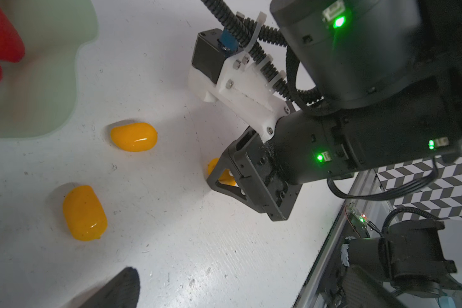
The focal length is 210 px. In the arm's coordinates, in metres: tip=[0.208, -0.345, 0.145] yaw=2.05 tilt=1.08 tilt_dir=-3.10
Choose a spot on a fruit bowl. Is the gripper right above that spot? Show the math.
Fruit bowl: pixel (28, 106)
Where the gripper would land: (142, 266)
Offset right in the image ~ -0.100 m
Offset up in the image ~ 0.085 m
Image right, in the arm's axes = (cos(yaw), sin(yaw)) = (cos(2.05), sin(2.05)) = (-0.461, 0.887)
Image up, in the arm's axes = (-sin(yaw), cos(yaw)) = (-0.887, -0.461)
Move = offset right * image right + offset up * image up = -0.100 * (-0.461, 0.887) + 0.085 * (-0.887, -0.461) = (-0.029, -0.128) m
Target = tip + move = (0.208, -0.345) + (-0.029, -0.128) = (0.179, -0.473) m
Length of the move = sqrt((-0.029)**2 + (-0.128)**2) = 0.131 m
Lined up (within 0.02 m)? 0.131 >= 0.02, so no
